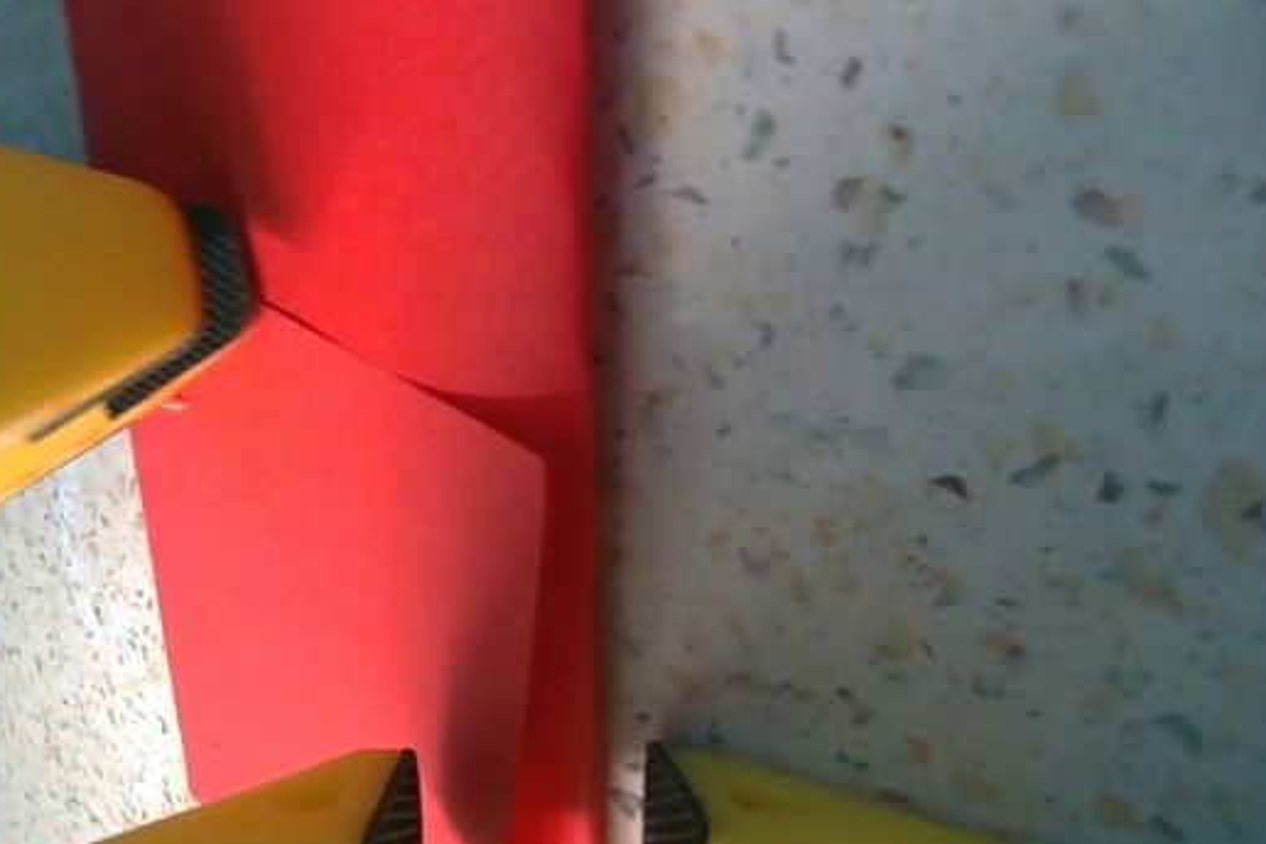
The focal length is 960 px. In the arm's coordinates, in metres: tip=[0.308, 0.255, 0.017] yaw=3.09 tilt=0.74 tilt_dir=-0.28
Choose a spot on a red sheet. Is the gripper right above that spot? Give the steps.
Red sheet: at (332, 30)
Where the gripper would land: (577, 762)
Gap right in the image ~ -0.031 m
Gap up in the image ~ 0.072 m
Image right, in the arm's axes = (cos(yaw), sin(yaw)) = (cos(3.09), sin(3.09)) = (-0.999, 0.052)
Image up, in the arm's axes = (-sin(yaw), cos(yaw)) = (-0.052, -0.999)
Move = gap right * image right + gap up * image up = -0.031 * (-0.999, 0.052) + 0.072 * (-0.052, -0.999) = (0.027, -0.074) m
Target = tip + move = (0.308, 0.255) + (0.027, -0.074) = (0.335, 0.181) m
Length of the move = sqrt(0.027**2 + (-0.074)**2) = 0.079 m
Lined up (within 0.02 m)? 0.079 >= 0.02, so no
